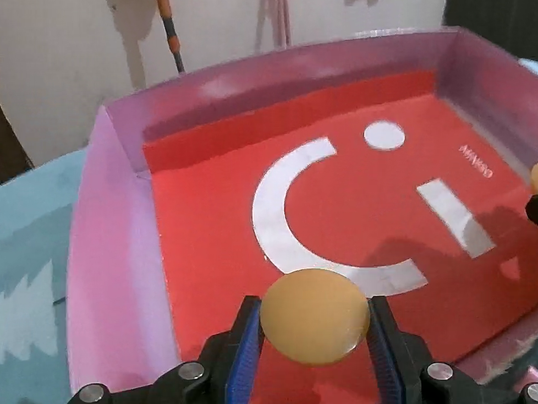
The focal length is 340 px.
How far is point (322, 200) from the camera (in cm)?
21.9
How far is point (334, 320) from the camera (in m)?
0.111
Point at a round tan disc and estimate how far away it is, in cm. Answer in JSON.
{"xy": [314, 317], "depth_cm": 11.1}
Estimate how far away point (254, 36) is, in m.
1.044
